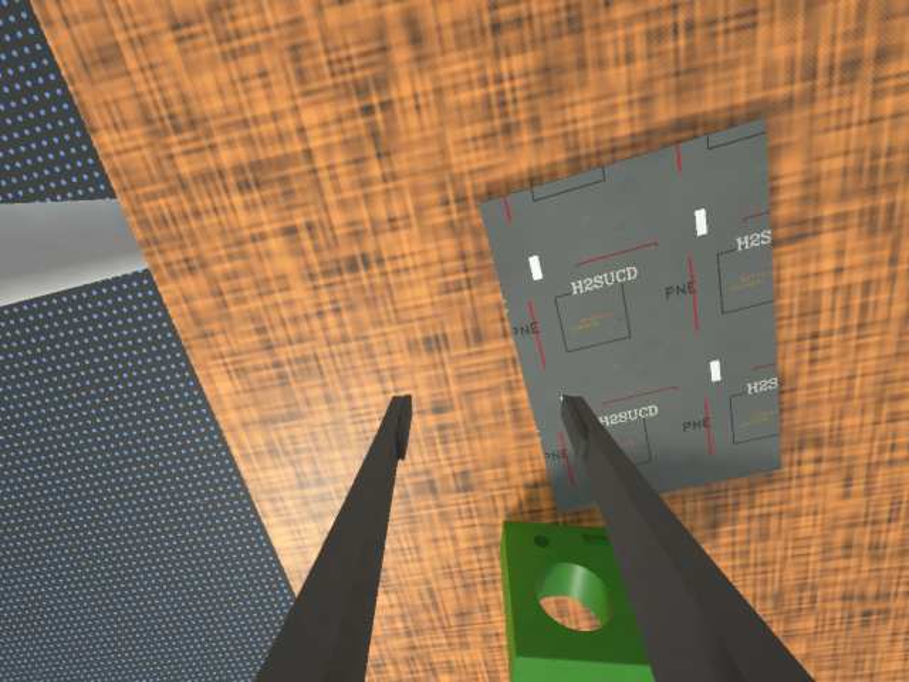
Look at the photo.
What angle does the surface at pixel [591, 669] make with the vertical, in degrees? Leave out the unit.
89

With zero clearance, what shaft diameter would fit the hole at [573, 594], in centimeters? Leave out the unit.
4.0

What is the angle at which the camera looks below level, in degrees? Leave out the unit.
70

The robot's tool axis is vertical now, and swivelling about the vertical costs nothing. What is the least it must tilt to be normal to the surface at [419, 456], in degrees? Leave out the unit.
0

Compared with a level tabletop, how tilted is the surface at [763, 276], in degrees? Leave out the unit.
0

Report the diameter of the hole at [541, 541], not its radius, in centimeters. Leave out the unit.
0.9

